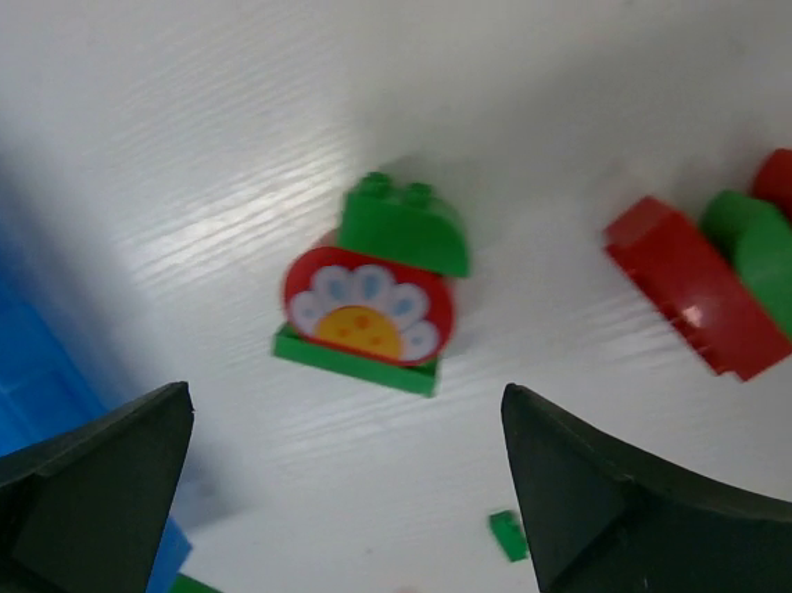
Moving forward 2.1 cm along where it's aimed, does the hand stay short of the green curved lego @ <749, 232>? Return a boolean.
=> true
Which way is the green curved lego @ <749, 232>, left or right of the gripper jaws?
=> right
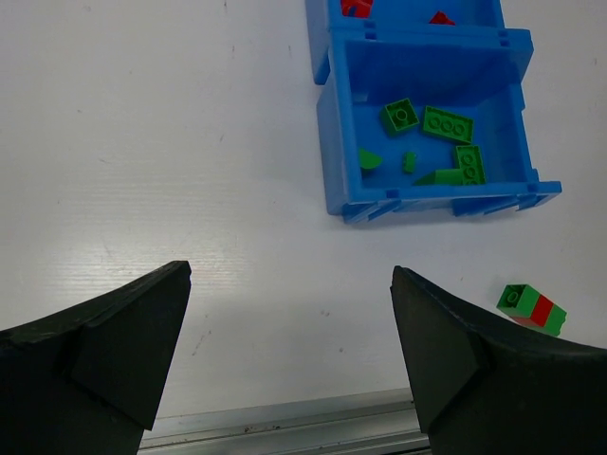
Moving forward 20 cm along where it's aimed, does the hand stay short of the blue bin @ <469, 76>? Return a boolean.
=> true
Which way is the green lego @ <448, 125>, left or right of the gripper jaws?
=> right
